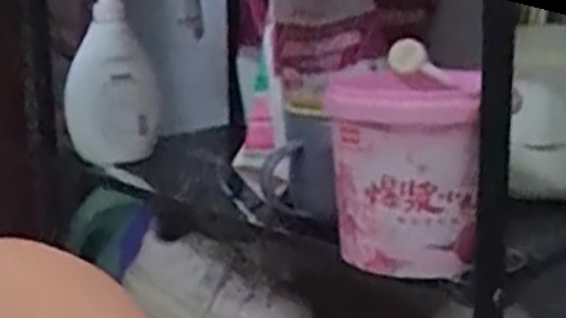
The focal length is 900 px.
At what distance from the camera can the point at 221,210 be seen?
0.884 meters

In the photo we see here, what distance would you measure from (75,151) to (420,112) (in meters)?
0.490

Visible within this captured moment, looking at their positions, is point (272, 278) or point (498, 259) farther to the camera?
point (272, 278)

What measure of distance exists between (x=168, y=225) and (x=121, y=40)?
0.661 feet

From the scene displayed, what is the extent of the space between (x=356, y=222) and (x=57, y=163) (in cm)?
47.1

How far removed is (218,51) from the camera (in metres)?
1.148

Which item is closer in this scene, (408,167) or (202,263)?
(408,167)

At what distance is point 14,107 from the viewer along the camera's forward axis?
1.018m

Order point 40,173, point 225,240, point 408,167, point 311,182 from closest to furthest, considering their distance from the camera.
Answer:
point 408,167, point 311,182, point 225,240, point 40,173

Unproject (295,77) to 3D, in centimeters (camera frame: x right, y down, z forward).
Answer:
(1.1, -6.9, 77.0)

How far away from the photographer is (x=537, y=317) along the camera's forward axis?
2.479ft

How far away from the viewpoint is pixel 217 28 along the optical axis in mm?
1147

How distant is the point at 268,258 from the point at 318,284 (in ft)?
0.177

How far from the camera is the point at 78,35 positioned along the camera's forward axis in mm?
957

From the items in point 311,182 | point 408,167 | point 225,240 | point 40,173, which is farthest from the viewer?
point 40,173

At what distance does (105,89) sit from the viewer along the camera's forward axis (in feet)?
3.123

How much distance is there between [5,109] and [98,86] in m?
0.138

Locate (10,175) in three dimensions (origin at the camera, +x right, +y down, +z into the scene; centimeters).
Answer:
(-31.4, 1.8, 103.2)

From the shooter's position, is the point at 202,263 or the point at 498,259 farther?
the point at 202,263

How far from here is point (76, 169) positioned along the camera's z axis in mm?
969

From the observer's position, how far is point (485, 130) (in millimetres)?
635

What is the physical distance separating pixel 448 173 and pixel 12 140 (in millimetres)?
606

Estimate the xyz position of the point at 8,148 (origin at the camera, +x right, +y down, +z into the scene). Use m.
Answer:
(-0.315, -0.013, 1.027)
